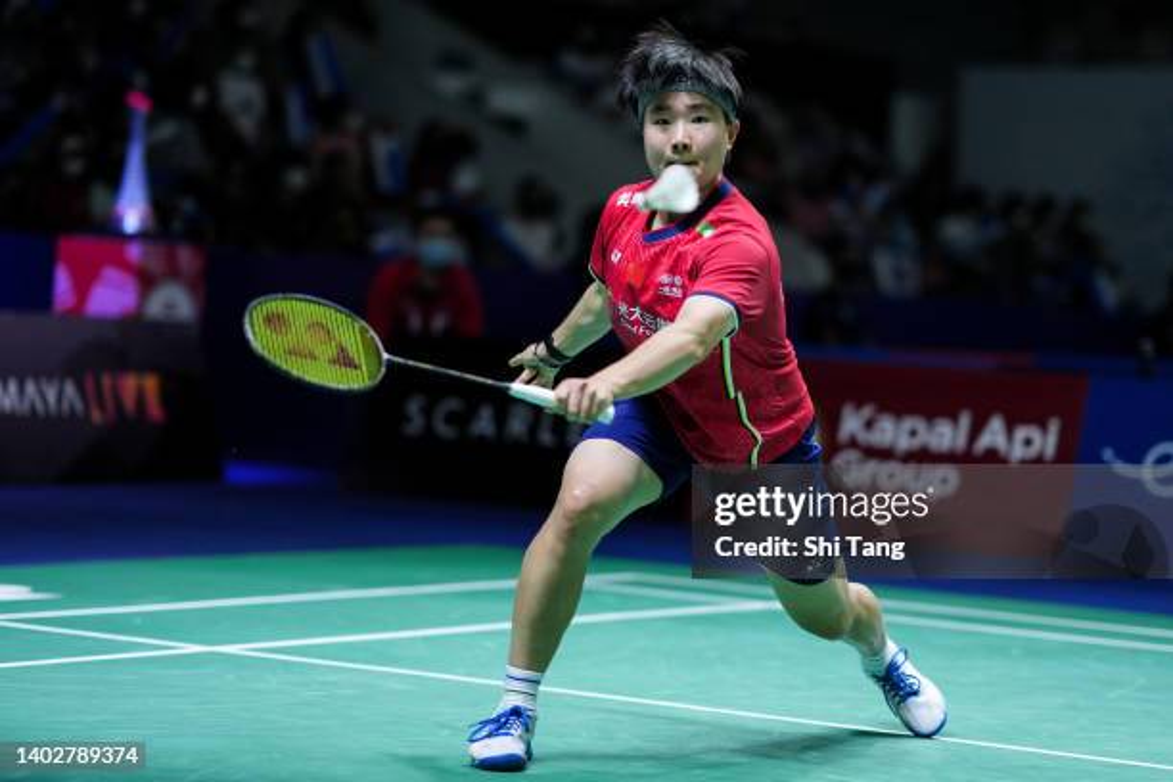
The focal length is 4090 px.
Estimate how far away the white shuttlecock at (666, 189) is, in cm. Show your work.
Opposite edges: (641, 196), (700, 196)
Physical span ≈ 14.7 cm
Apparent span = 700 - 641 = 59 px
Depth = focal length * physical span / apparent span = 4090 * 14.7 / 59 = 1019.0 cm
